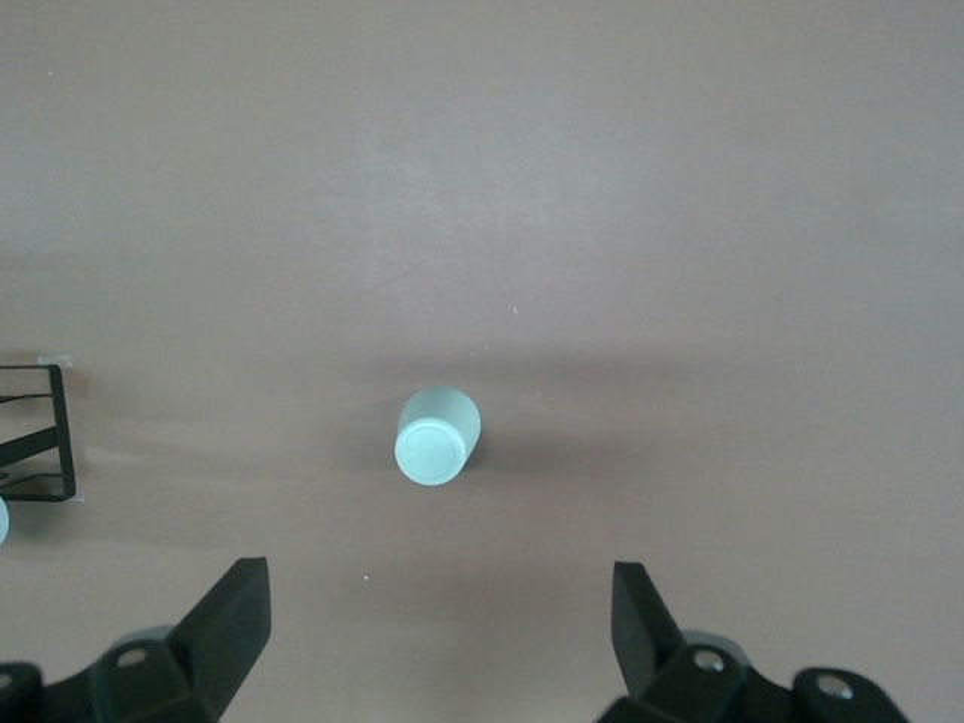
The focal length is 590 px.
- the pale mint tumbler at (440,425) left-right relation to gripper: left
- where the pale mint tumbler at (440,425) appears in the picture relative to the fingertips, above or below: above
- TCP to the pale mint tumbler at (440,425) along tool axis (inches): 12
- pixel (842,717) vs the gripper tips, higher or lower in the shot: lower
